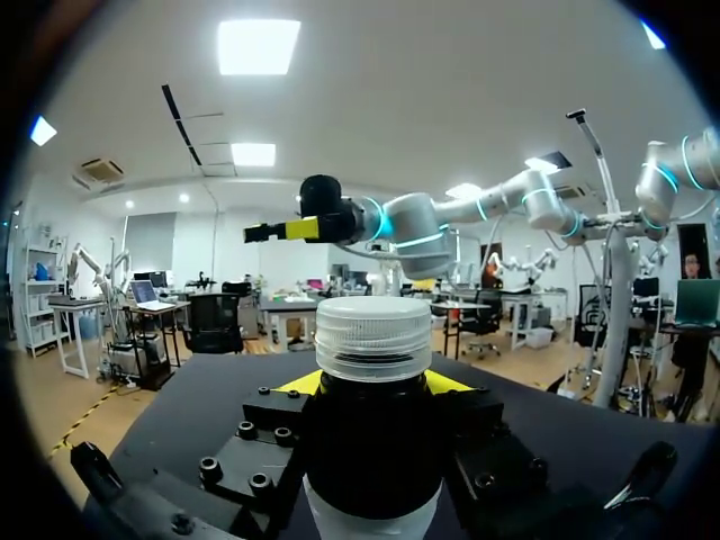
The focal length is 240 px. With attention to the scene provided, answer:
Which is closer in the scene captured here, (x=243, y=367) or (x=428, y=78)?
(x=243, y=367)

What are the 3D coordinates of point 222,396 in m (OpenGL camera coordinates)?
(-0.256, -0.211, -0.326)

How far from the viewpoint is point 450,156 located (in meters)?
2.727

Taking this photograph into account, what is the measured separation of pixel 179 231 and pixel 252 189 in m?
2.115

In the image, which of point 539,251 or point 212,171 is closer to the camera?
point 212,171

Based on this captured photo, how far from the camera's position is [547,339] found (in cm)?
312.3

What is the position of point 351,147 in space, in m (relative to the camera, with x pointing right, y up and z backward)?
(-0.188, 1.558, -2.572)

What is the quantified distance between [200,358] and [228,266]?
4287 mm

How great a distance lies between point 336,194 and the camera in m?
0.372

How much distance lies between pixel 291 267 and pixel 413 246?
4345 millimetres

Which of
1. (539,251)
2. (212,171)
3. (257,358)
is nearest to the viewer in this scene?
(257,358)

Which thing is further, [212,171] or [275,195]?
[275,195]

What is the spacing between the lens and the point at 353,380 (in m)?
0.079

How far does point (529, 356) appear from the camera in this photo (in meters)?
2.858

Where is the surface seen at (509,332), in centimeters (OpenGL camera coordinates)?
(296.1, -115.3, -426.3)

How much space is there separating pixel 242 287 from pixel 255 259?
74.31 inches

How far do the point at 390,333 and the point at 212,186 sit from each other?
12.999ft

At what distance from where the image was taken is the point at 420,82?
56.04 inches

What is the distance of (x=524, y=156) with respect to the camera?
2366 mm

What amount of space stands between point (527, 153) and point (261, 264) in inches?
189.50

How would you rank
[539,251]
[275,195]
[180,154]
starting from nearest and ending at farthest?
[180,154], [275,195], [539,251]

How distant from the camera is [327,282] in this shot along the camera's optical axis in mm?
4688

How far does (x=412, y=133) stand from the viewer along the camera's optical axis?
2243 mm
